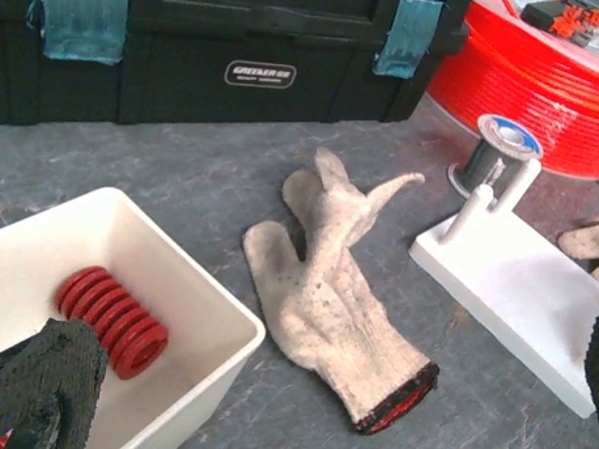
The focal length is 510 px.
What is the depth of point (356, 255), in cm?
37.3
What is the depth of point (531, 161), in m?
0.411
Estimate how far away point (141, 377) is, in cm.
25.3
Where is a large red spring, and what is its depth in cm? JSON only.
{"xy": [111, 322], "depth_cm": 24.2}
